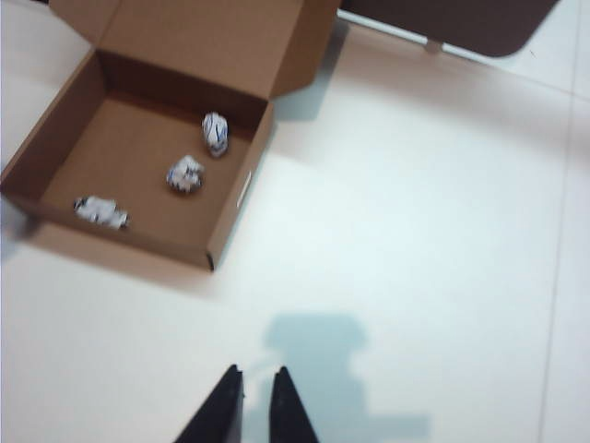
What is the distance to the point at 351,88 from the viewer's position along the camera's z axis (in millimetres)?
541

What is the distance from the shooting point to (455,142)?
0.522m

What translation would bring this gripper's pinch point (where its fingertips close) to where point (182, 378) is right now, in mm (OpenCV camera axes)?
(-100, 109, 291)

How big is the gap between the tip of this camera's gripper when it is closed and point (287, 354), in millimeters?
321

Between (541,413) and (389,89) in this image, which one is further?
(389,89)

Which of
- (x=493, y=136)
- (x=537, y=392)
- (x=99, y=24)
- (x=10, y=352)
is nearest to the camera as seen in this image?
(x=10, y=352)

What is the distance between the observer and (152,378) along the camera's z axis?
0.385 meters

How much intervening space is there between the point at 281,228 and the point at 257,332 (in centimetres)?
11.3

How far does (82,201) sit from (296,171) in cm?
22.5

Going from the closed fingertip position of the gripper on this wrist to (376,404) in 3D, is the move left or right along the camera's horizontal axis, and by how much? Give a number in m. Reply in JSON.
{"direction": "right", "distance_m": 0.080}

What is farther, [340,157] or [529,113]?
[529,113]

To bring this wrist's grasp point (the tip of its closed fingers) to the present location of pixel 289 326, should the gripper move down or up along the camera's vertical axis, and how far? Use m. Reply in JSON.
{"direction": "down", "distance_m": 0.068}

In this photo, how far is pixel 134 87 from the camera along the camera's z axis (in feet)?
1.610

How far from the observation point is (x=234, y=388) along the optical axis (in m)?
0.088

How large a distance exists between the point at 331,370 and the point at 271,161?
9.30 inches

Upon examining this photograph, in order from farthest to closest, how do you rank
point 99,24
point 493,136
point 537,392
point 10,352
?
point 493,136, point 99,24, point 537,392, point 10,352

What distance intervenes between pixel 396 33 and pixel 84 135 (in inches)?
16.81

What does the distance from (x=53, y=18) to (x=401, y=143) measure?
1.555ft

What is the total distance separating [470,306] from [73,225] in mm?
412

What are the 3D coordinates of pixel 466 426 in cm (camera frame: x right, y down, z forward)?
(15.5, 19.3, 39.3)

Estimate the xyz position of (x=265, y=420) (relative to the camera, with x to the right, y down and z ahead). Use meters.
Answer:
(-0.031, 0.180, 0.380)

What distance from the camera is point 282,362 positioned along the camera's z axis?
401mm

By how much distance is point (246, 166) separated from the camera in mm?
412

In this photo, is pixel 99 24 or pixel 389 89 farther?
pixel 389 89

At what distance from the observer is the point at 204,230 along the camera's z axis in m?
0.444

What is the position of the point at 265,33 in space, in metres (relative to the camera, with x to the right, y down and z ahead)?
(-0.039, -0.205, 0.464)

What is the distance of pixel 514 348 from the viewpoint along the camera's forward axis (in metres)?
0.426
